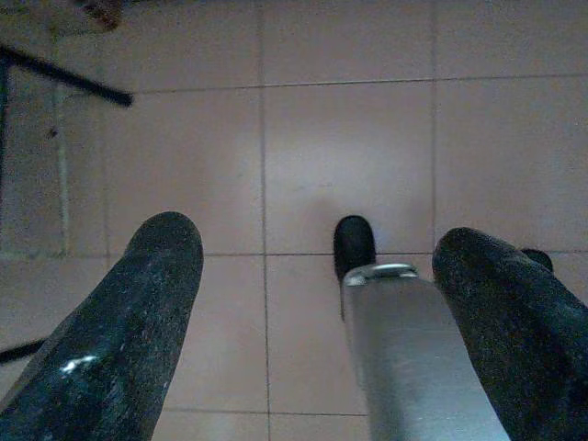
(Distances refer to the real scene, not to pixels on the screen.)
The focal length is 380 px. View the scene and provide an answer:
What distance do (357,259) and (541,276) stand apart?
21.67 inches

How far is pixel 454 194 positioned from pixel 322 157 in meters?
0.231

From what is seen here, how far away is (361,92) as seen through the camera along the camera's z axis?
62.9cm

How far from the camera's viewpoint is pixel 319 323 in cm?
67.0

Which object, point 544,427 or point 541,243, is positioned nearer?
point 544,427

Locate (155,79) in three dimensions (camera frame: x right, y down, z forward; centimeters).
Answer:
(-25.0, -24.8, 65.2)

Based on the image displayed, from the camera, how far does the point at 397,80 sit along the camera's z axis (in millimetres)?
623

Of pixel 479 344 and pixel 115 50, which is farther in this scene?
pixel 115 50

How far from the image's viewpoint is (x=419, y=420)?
4.72 inches

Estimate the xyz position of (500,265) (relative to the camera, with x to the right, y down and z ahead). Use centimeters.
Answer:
(4.2, 0.9, 7.6)

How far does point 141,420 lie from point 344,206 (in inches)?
23.40

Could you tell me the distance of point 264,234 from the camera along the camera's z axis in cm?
66.0

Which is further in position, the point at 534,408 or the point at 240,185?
the point at 240,185

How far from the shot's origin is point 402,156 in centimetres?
63.2

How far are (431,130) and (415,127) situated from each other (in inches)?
1.04

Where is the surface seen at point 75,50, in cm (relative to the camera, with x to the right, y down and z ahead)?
(-39.3, -30.0, 65.4)

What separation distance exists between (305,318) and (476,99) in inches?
18.67

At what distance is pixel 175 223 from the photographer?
91 millimetres

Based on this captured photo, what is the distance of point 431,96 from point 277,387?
581mm

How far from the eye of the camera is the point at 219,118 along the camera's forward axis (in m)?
0.652

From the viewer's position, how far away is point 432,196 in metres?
0.633
